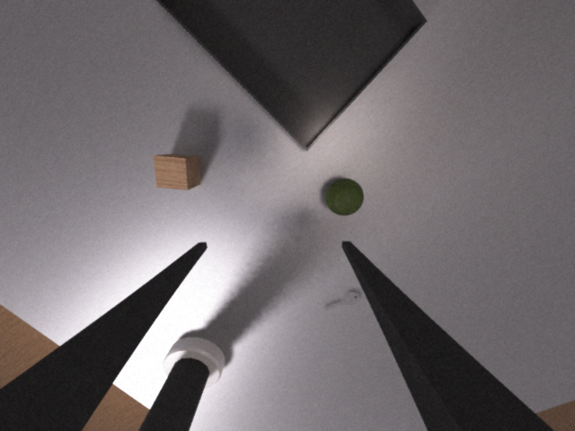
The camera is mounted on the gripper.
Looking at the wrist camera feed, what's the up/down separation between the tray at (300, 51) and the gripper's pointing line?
Up 14.8cm
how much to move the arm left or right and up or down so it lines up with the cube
Left 10.0cm / up 4.0cm
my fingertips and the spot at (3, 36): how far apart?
33.2cm
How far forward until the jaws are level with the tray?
10.4cm
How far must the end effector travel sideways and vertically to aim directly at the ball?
Right 6.5cm / up 1.7cm
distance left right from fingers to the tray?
Right 2.1cm
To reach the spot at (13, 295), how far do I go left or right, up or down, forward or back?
Left 38.8cm / down 14.3cm / forward 11.8cm
